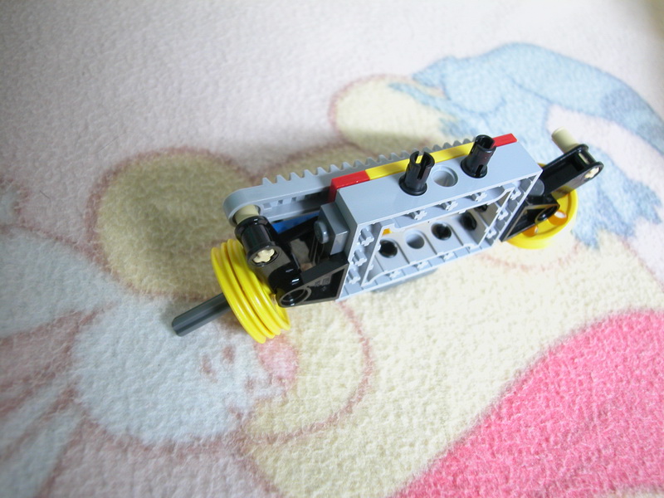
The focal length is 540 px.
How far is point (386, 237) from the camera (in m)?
0.118
